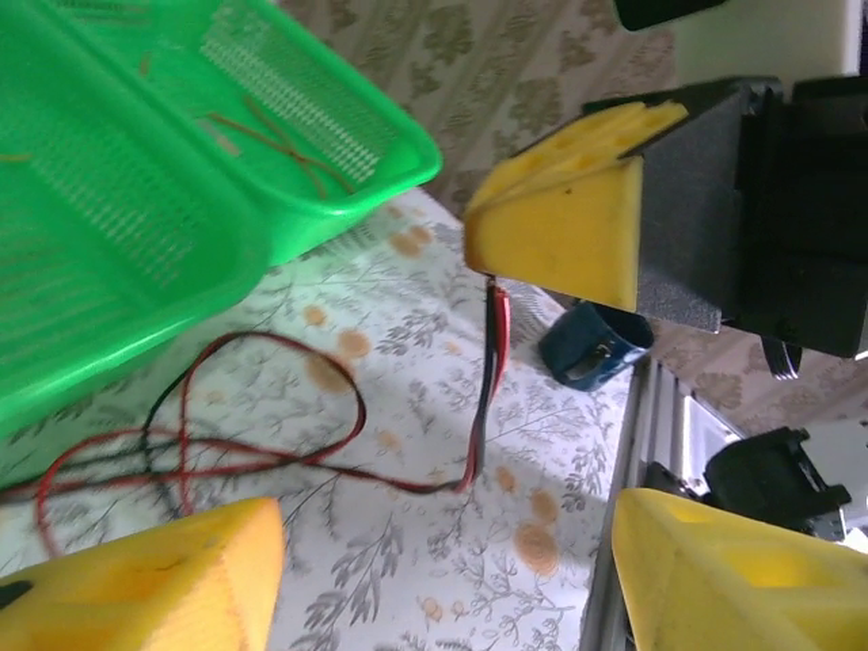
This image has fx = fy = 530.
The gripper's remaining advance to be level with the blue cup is 388 millimetres.
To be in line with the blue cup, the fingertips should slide 149 millimetres to the right.
